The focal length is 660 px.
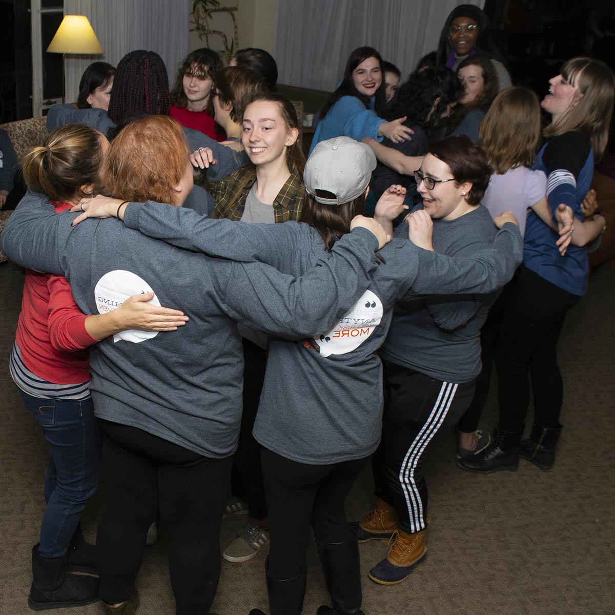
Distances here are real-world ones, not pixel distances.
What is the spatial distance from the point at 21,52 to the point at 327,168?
565cm

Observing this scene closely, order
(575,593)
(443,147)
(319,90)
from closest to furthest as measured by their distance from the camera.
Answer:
(443,147) → (575,593) → (319,90)

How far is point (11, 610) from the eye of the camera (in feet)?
6.53

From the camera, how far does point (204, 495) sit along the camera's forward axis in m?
1.62

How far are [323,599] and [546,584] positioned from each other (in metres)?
0.79

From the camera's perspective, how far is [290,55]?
7.81m

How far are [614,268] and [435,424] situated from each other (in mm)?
4535

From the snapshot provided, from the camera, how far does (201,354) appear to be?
1.50 meters

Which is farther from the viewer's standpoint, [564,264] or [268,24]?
[268,24]

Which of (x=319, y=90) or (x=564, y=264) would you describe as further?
(x=319, y=90)

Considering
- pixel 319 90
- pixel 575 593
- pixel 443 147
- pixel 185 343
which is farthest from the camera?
pixel 319 90

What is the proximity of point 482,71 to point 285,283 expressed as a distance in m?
2.20

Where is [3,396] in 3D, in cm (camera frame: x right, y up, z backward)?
(-139, -41, -304)

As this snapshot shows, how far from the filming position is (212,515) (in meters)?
1.66

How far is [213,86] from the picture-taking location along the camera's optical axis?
258 centimetres

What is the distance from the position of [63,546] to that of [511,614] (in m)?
1.43

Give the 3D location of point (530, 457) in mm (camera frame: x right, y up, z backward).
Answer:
(1004, -674, -2982)

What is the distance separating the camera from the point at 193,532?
1653mm

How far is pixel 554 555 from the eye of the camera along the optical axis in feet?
8.02

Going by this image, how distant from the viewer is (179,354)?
1.49m

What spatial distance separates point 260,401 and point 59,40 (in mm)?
4992

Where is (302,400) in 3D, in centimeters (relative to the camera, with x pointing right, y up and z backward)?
(-1, -22, -158)

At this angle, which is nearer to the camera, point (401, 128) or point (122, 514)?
point (122, 514)
